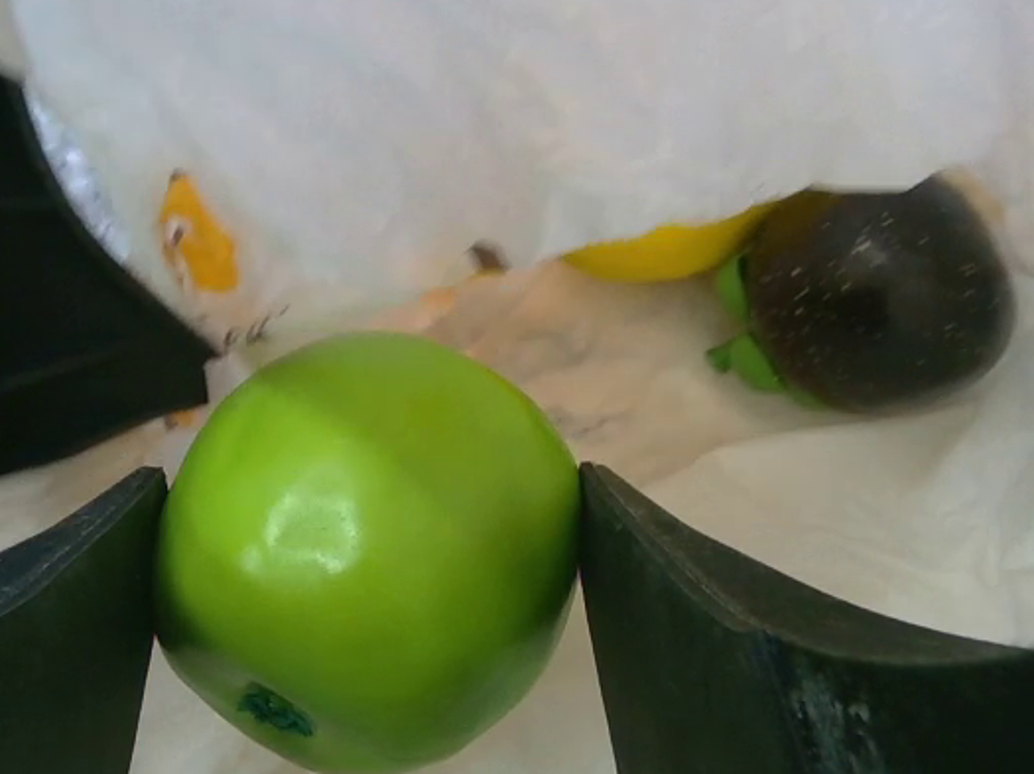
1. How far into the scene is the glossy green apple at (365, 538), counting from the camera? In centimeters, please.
11.0 centimeters
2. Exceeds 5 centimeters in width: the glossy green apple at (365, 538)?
yes
